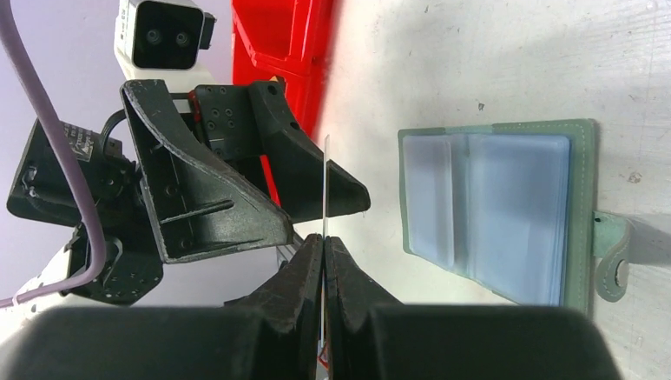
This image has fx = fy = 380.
(1) Work out how far the spot at (595, 210) is from the spot at (54, 267).
A: 405 mm
B: 1671 mm
C: 1042 mm
D: 649 mm
Solution: A
(2) i need the depth for the spot at (595, 210)
A: 175 mm
B: 86 mm
C: 42 mm
Solution: A
(3) Which one is farther, camera-wise: the spot at (556, 183) or the spot at (377, 288)?
A: the spot at (377, 288)
B: the spot at (556, 183)
Solution: B
(4) I want to know how far the spot at (647, 258) is from the camera.
A: 227 mm
B: 158 mm
Solution: B
